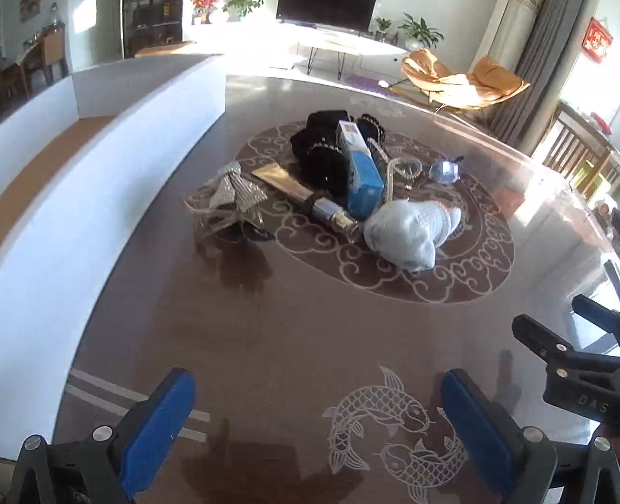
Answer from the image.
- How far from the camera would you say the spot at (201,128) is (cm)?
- The depth is 35.9 centimetres.
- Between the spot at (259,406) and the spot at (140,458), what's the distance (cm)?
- approx 12.5 centimetres
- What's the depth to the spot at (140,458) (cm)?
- Depth: 5.6 centimetres.
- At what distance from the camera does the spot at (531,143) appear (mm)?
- 2016 millimetres, roughly.
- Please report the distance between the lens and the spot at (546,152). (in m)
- The spot at (546,152) sits about 1.923 metres away.
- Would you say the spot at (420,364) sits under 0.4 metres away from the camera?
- Yes
